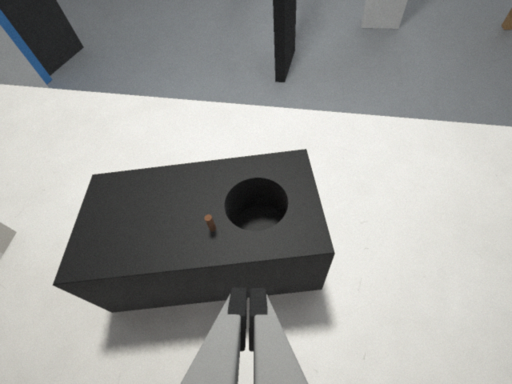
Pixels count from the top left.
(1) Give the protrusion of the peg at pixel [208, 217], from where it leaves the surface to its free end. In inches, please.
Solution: 0.5 inches
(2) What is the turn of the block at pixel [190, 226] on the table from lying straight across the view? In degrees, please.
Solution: 5°
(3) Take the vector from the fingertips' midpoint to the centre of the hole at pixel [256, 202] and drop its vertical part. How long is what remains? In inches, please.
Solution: 2.6 inches
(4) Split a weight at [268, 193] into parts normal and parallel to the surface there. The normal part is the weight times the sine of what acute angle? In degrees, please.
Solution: 0°
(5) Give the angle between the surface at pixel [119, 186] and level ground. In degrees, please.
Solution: 0°
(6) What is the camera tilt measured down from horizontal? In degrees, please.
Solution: 53°
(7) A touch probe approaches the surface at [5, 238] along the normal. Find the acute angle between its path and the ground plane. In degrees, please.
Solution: 0°
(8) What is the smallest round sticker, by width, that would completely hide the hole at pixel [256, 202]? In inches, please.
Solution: 1.5 inches
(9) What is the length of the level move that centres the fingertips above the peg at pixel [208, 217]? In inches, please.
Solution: 2.2 inches
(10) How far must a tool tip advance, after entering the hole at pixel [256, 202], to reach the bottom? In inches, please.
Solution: 1.3 inches
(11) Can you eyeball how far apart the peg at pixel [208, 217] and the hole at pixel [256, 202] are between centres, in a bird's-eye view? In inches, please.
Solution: 1.2 inches
